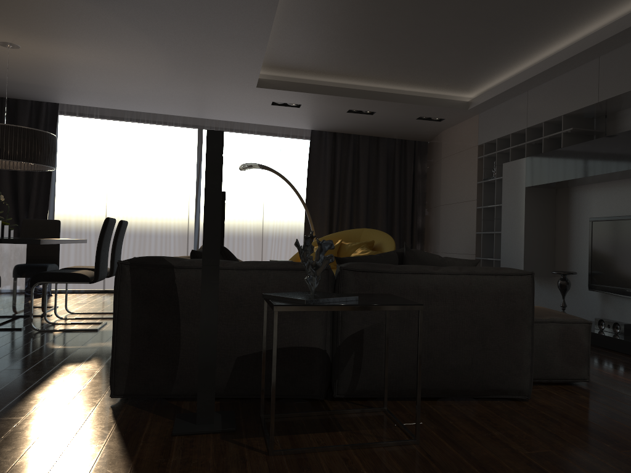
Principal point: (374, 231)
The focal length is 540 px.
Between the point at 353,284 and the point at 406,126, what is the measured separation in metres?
5.39

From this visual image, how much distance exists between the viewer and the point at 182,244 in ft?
26.2

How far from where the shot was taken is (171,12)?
13.4 feet

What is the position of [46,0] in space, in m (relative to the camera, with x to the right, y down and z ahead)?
(-2.38, -1.68, 3.93)

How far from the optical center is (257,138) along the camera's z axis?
27.6 feet

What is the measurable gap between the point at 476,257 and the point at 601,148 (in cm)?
252

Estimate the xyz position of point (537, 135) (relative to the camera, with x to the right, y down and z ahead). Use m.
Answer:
(1.76, -1.04, 5.87)

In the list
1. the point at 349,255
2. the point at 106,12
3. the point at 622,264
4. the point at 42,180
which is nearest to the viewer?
the point at 106,12

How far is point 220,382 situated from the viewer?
263 centimetres

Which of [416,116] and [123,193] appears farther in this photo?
[123,193]

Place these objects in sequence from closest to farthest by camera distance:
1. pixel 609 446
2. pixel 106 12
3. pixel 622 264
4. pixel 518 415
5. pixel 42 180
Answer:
pixel 609 446, pixel 518 415, pixel 106 12, pixel 622 264, pixel 42 180

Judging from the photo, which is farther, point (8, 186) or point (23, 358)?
point (8, 186)

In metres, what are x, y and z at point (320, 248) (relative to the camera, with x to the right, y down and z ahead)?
(-0.23, 0.07, 2.30)

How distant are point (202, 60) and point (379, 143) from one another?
3978 millimetres

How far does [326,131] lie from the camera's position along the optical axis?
8420 mm

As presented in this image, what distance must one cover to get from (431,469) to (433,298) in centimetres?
97

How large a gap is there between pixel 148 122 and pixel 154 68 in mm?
2632

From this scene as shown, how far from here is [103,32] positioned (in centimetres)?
452

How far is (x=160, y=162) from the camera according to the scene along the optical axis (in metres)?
7.85

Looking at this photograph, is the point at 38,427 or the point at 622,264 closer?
the point at 38,427

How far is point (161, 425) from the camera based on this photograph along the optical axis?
231cm

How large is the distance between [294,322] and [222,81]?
3972mm

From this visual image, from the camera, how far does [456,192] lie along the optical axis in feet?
24.6
